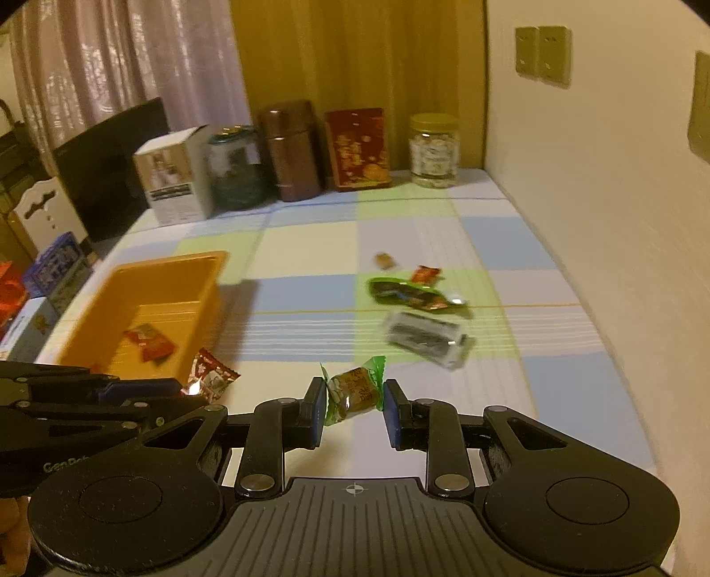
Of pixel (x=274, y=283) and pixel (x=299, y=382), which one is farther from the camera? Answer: Pixel (x=274, y=283).
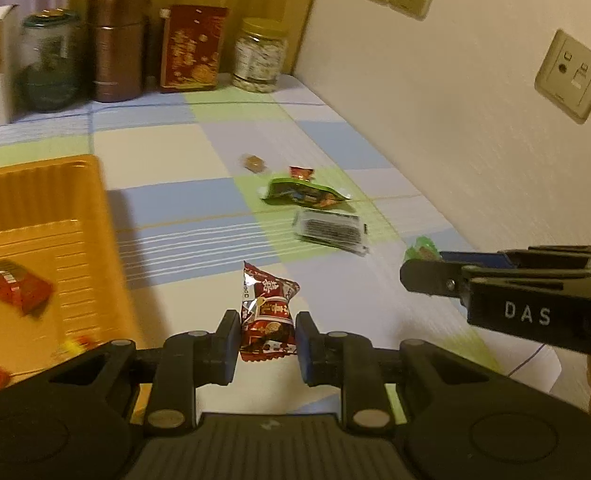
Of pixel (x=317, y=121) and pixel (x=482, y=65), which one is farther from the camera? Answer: Pixel (x=317, y=121).
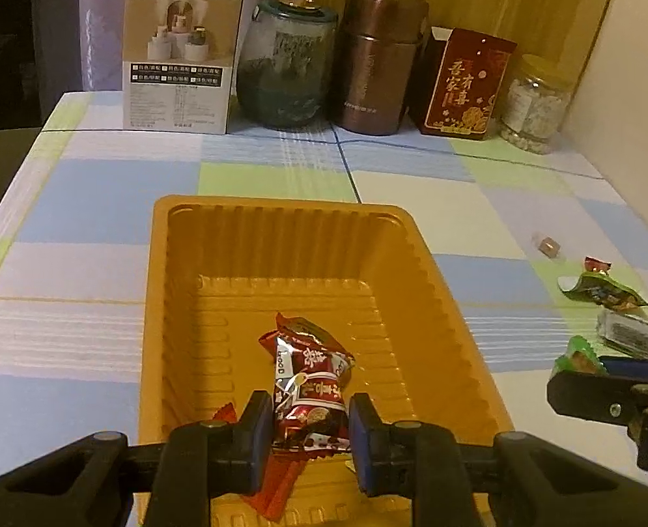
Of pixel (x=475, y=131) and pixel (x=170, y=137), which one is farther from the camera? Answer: Pixel (x=475, y=131).
